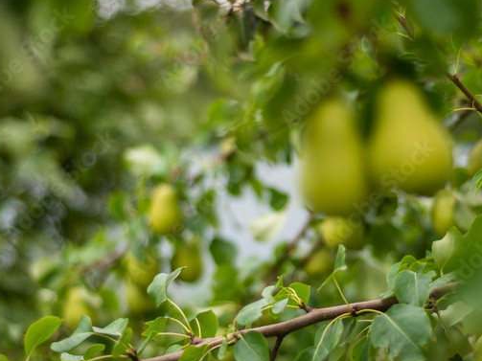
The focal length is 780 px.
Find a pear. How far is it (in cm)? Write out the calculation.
Pixel: (407, 143)
Endpoints: (395, 79), (418, 193)
Size in the image = sqrt((418 - 395)^2 + (193 - 79)^2) = 116 px
Actual size: about 9.1 cm
Depth = focal length * actual size / size in the image = 780 * 9.1 / 116 = 61.2 cm
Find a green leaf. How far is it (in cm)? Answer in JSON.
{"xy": [445, 4], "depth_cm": 45.3}
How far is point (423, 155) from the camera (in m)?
0.607
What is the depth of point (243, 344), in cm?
72.6
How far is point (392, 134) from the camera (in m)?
0.600
